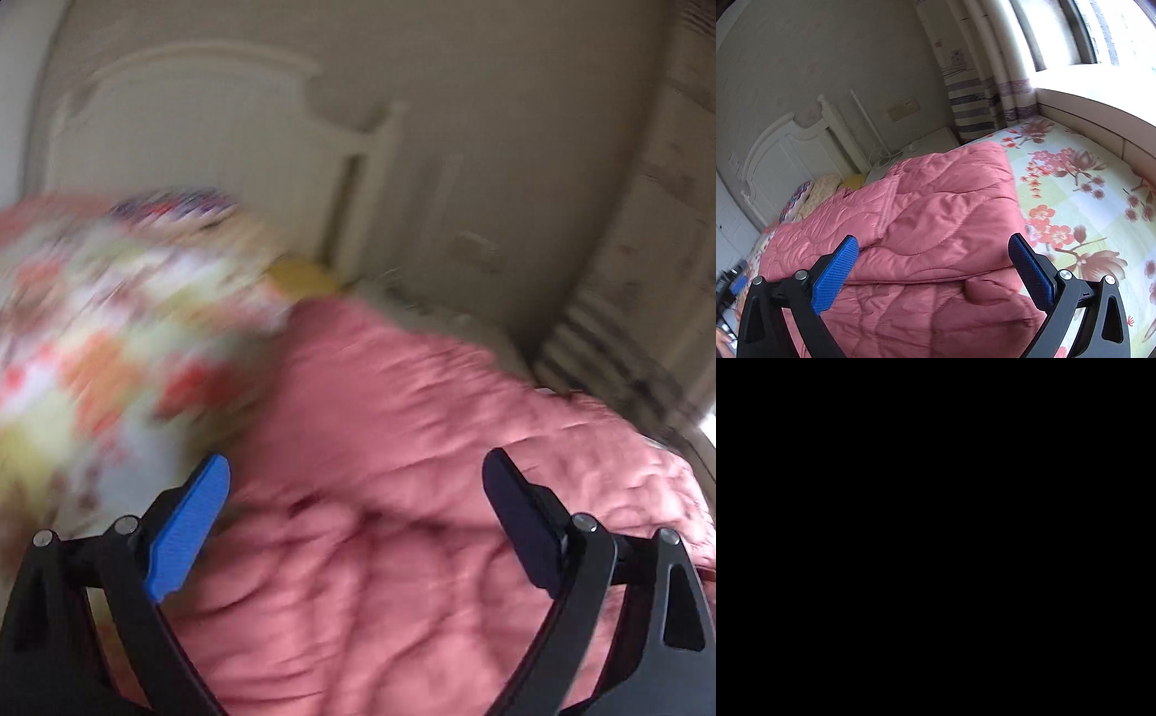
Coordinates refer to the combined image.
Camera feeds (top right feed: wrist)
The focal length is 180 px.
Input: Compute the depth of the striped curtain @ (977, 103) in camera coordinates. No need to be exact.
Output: 0.66 m
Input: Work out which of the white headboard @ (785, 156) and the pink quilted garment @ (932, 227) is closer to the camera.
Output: the pink quilted garment
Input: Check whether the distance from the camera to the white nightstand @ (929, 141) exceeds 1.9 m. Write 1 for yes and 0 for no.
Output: 0
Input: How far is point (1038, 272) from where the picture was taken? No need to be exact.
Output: 0.07 m
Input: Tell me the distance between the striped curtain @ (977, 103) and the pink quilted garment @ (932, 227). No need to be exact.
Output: 0.62 m
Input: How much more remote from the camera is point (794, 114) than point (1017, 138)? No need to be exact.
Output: 0.57 m
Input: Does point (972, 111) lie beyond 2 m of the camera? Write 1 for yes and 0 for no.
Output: 0
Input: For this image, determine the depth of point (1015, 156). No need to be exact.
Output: 0.27 m
